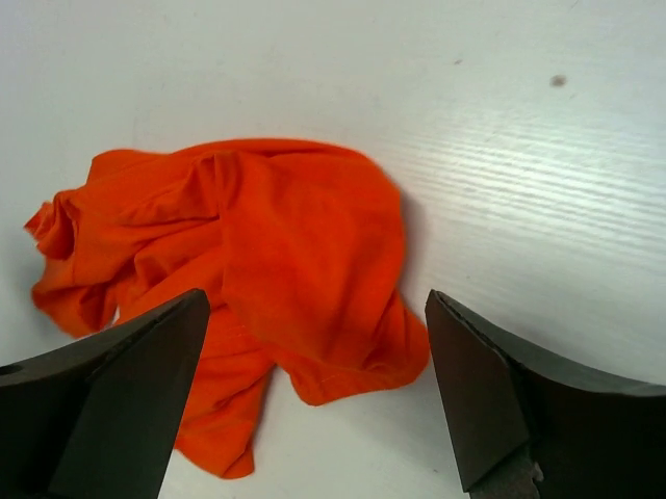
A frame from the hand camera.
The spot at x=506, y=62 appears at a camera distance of 8.7 inches.
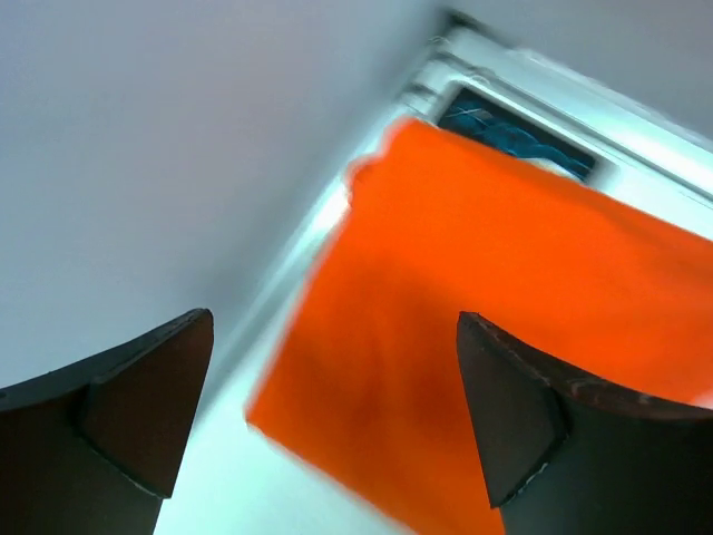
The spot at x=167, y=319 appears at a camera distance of 11.4 inches.
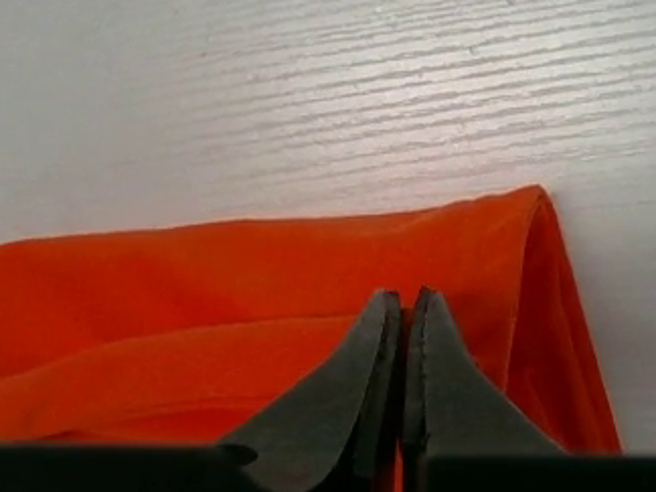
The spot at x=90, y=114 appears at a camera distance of 10.2 inches.
